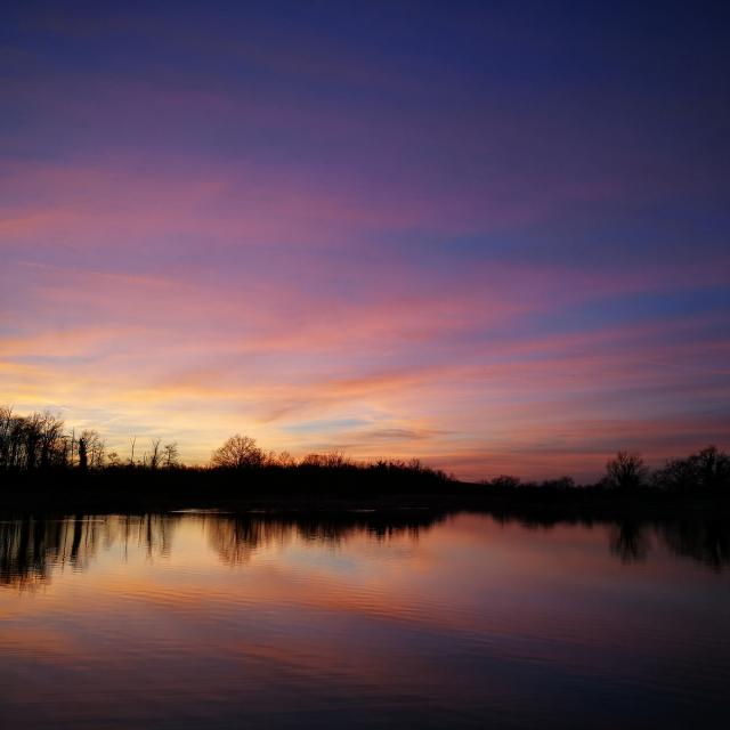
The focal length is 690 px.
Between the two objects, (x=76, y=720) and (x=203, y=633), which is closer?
(x=76, y=720)

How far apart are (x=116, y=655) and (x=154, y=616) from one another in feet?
13.1

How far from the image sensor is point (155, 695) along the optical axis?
1147 centimetres

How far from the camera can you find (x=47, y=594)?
20.1 metres

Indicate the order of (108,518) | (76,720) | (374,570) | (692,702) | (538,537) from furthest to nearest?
(108,518), (538,537), (374,570), (692,702), (76,720)

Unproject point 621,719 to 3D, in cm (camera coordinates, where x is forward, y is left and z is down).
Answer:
(1105, -411, 569)

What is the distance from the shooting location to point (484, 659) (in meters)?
14.5

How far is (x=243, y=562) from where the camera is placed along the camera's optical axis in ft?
97.2

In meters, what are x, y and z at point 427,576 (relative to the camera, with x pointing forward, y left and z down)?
(27.16, -2.45, 8.34)

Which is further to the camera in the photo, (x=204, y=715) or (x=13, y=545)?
(x=13, y=545)

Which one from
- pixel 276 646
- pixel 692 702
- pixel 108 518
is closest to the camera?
pixel 692 702

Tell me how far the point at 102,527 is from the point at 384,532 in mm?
19677

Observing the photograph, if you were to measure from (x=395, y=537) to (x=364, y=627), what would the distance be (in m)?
28.3

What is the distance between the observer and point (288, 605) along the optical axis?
20.1m

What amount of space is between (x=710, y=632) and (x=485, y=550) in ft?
71.8

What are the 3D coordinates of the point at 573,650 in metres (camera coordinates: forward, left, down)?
(15.59, -4.71, 6.47)

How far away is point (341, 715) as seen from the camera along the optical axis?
35.3ft

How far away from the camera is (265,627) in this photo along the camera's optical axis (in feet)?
55.7

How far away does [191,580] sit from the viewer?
24.6 m

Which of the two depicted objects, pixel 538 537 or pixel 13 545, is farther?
pixel 538 537

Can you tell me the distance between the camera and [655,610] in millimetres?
20750

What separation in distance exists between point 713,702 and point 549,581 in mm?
14942

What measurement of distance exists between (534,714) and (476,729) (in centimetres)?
132
